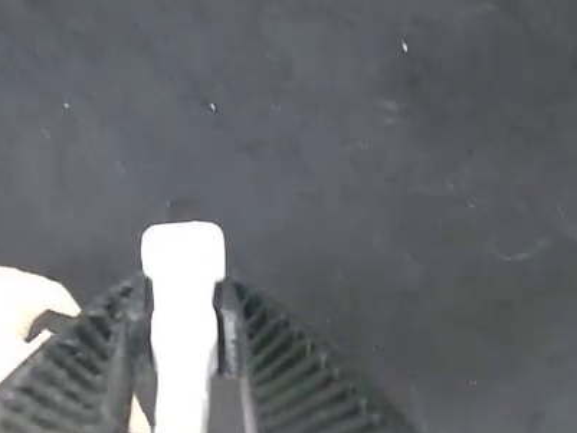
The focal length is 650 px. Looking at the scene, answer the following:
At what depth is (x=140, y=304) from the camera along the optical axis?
0.119 m

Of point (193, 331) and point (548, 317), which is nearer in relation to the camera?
point (193, 331)

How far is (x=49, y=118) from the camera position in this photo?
0.193 m

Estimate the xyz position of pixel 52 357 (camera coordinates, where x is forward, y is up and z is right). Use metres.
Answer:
(0.100, -0.022, -0.037)

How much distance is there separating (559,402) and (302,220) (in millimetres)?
121

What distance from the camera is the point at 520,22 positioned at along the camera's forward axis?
190mm

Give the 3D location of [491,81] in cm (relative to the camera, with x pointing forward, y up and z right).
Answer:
(19.7, 3.9, 5.8)

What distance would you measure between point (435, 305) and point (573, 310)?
0.046m

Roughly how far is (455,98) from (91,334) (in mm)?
134

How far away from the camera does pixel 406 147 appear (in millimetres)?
204

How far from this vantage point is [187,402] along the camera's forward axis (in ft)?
0.390

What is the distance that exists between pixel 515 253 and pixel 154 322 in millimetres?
141

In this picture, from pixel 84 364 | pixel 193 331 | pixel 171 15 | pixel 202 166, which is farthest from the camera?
pixel 202 166

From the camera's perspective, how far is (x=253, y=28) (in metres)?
0.184

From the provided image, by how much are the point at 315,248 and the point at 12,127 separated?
104 mm

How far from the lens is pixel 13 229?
21.0 centimetres

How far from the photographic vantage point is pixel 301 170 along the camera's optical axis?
206mm

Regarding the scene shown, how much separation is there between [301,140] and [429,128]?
1.50 inches

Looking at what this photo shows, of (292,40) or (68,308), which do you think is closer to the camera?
(292,40)

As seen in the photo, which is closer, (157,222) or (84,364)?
(84,364)

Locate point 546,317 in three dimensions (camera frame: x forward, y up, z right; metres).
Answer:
(0.236, -0.034, 0.087)

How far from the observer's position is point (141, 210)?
20.9cm

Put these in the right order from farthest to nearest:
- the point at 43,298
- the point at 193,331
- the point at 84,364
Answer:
the point at 43,298
the point at 193,331
the point at 84,364
